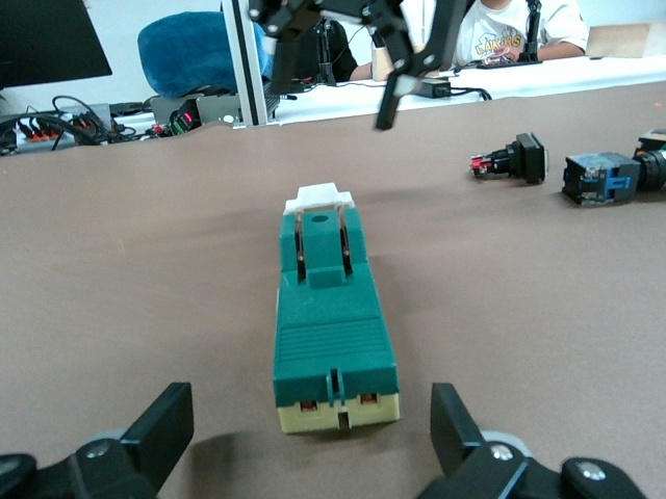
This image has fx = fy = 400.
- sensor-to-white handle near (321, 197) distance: 228 mm
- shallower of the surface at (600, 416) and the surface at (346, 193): the surface at (600, 416)
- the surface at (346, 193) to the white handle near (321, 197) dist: 14 mm
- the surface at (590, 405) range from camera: 146 mm
